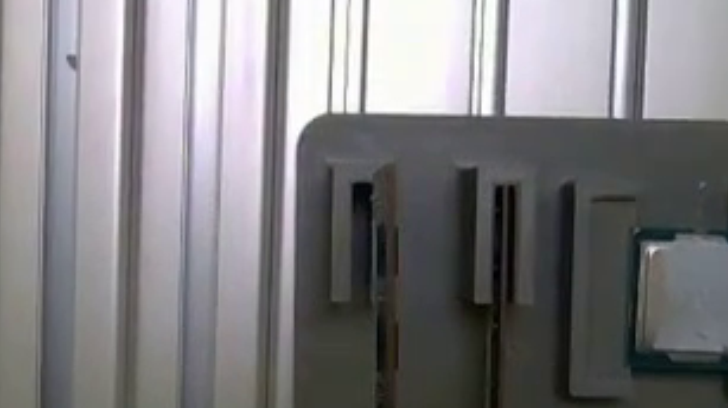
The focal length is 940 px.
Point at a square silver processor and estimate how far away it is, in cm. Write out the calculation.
Location: (700, 281)
Edge pixels: (696, 360), (700, 236)
Size in the image = sqrt((700 - 696)^2 + (360 - 236)^2) = 124 px
True size ≈ 3.2 cm
Distance = focal length * true size / size in the image = 940 * 3.2 / 124 = 24.3 cm
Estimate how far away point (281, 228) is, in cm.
26.1
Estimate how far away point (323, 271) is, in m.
0.253
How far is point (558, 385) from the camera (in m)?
0.254
